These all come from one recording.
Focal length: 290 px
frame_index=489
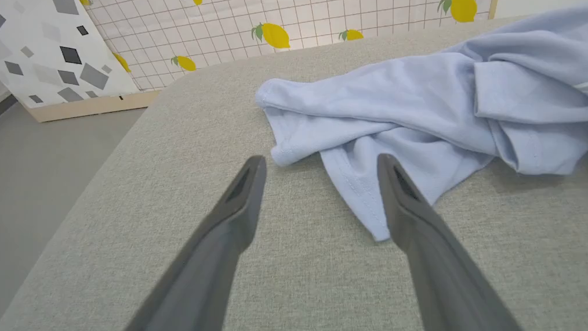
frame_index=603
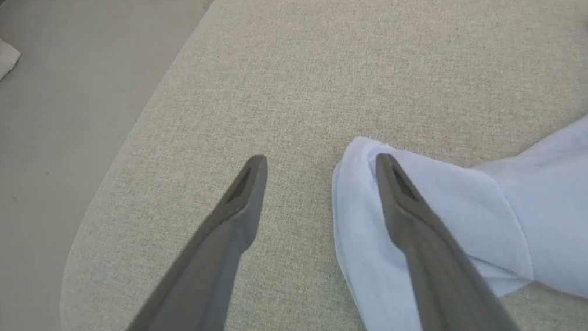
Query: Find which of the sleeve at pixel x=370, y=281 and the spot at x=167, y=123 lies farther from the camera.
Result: The spot at x=167, y=123.
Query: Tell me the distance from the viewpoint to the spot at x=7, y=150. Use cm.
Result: Approx. 82.5 centimetres.
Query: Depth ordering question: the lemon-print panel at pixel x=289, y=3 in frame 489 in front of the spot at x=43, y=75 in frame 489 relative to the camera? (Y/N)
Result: Y.
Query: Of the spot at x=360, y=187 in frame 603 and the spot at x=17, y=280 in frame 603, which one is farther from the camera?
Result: The spot at x=17, y=280 in frame 603.
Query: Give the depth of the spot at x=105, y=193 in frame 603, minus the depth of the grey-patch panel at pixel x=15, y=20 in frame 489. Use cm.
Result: -66.3 centimetres.
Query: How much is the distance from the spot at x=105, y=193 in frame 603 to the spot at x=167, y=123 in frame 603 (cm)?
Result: Approx. 7.9 centimetres.
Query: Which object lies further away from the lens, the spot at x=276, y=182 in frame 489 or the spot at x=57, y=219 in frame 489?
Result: The spot at x=57, y=219 in frame 489.
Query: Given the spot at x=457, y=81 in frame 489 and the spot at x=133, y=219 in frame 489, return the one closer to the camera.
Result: The spot at x=457, y=81 in frame 489.
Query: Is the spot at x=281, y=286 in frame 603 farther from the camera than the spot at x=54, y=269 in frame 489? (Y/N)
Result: N.
